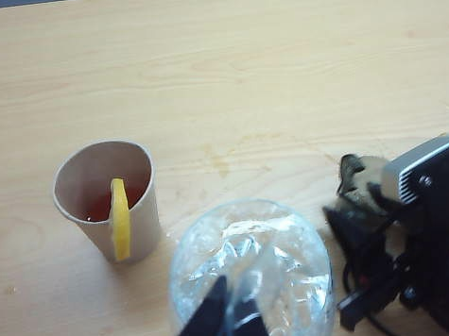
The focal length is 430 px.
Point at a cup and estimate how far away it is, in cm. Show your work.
Pixel: (82, 179)
Opposite edges: (99, 142), (112, 260)
Size in the image = √((112 - 99)² + (260 - 142)²) = 119 px
Actual size ≈ 10.4 cm
Distance from the camera = focal length · actual size / size in the image = 430 · 10.4 / 119 = 37.6 cm
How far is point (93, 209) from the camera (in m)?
0.379
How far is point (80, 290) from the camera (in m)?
0.361
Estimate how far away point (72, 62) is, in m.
0.551
